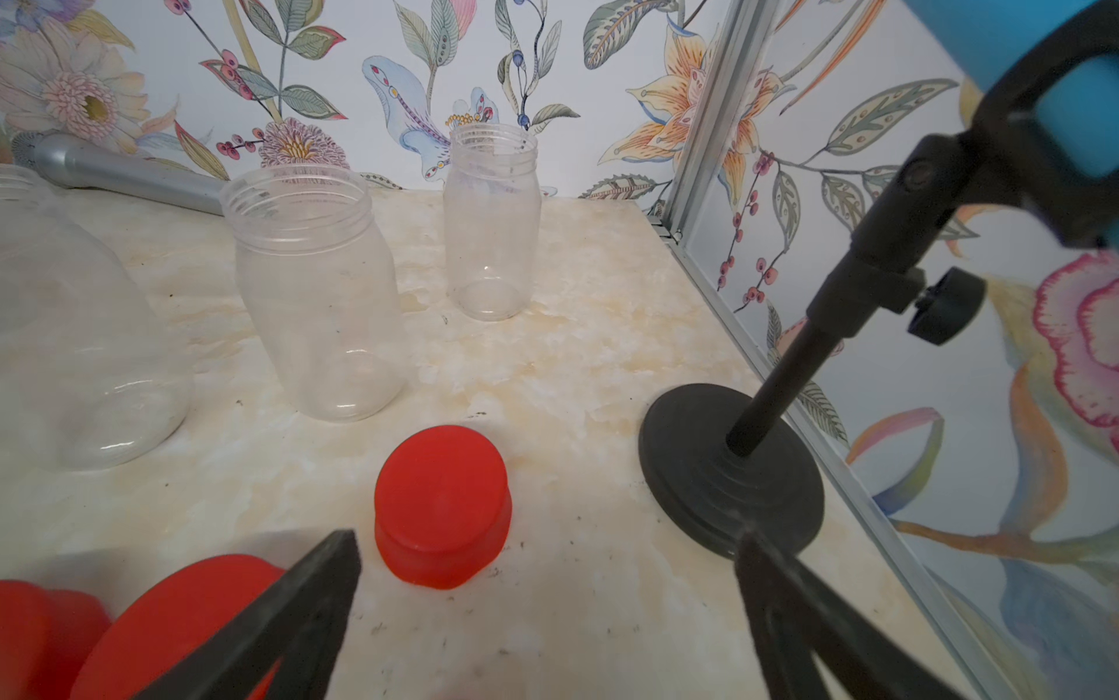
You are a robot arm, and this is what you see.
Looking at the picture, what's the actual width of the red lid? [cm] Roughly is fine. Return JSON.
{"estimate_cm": 6}

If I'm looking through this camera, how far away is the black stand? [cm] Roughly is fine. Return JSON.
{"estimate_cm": 24}

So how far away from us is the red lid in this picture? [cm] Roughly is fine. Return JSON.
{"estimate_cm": 19}

